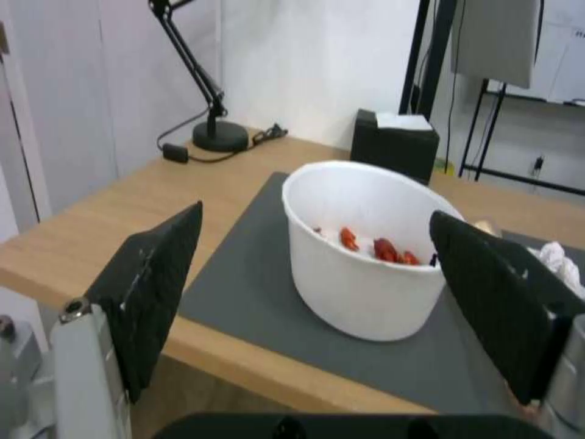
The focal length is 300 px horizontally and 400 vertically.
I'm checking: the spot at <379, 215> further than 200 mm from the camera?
yes
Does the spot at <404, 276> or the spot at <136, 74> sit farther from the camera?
the spot at <136, 74>
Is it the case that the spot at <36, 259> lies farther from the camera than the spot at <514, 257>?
yes
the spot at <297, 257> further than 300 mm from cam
yes
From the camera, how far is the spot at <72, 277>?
~371 mm
